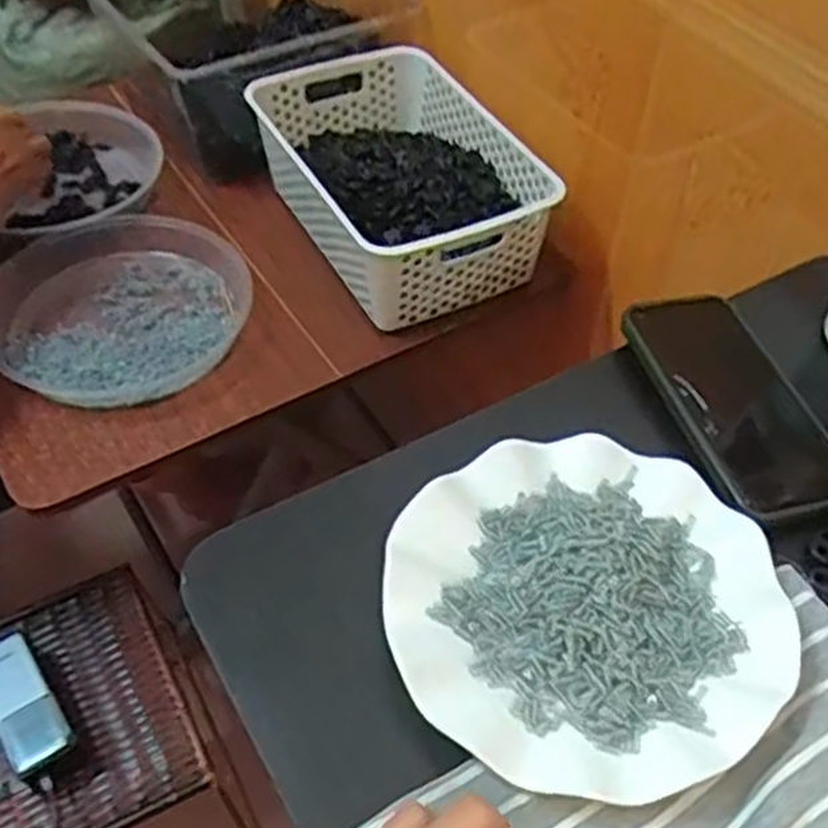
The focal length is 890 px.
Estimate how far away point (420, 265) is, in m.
0.848
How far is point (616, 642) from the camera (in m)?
0.410
